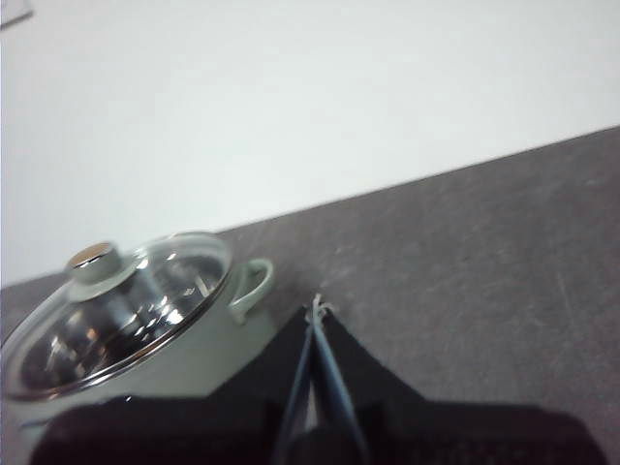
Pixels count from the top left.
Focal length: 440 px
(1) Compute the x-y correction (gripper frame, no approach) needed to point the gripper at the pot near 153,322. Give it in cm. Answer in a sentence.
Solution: In the gripper's own frame, pointing the fingers straight at the pot near 153,322 calls for a shift of 18.9 centimetres to the left and 20.8 centimetres down.
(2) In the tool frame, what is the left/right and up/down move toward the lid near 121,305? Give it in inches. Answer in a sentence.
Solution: The in-plane displacement from the gripper axis to the lid near 121,305 amounts to 8.4 inches to the left and 7.0 inches down.
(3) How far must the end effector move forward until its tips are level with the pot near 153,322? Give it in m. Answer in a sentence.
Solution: Measured along the approach axis, the fingertips are short of the pot near 153,322 by 0.328 metres.
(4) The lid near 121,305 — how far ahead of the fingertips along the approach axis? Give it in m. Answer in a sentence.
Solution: In the gripper's forward direction, the gap from the tips to the lid near 121,305 measures 0.313 metres.
